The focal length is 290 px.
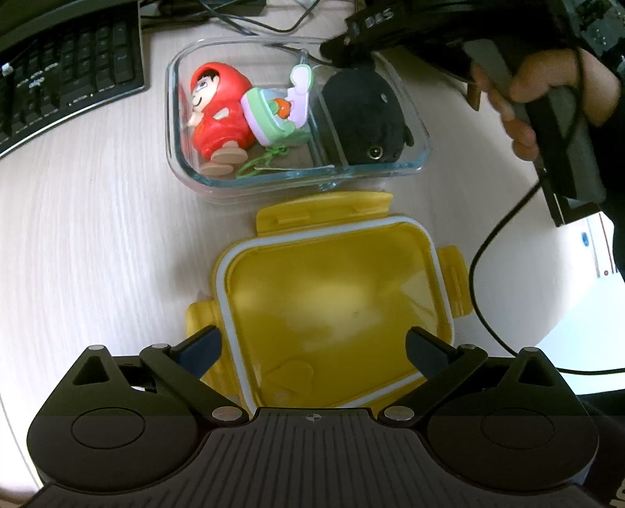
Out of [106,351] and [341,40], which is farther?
[341,40]

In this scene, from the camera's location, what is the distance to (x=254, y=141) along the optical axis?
0.628 feet

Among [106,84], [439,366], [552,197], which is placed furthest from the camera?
[552,197]

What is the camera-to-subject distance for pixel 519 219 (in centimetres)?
32.0

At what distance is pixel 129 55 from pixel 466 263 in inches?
15.05

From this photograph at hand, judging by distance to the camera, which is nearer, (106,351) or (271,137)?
(106,351)

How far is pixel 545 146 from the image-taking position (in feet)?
0.390

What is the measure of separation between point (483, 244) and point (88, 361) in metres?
0.340

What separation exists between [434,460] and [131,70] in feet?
1.005

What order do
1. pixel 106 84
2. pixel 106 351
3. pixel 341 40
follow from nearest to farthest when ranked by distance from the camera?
1. pixel 106 351
2. pixel 341 40
3. pixel 106 84

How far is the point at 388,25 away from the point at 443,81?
294mm

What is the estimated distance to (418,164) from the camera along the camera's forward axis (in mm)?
204

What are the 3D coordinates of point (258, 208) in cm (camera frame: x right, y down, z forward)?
(-4.2, -4.0, 21.8)

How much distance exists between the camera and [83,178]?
17.7cm

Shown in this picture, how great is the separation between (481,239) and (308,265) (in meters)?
0.203

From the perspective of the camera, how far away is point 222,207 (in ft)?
0.688

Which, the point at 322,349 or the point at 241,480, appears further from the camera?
the point at 322,349

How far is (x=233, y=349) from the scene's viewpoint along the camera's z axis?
0.595ft

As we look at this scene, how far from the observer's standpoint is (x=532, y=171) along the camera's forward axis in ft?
1.193

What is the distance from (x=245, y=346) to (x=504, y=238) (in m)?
0.309

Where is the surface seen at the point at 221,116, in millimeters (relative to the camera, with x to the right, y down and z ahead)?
(-62, -96, 171)

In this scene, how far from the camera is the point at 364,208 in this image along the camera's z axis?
0.755 feet

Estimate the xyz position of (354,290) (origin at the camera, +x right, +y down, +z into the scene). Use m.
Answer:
(0.030, 0.022, 0.222)
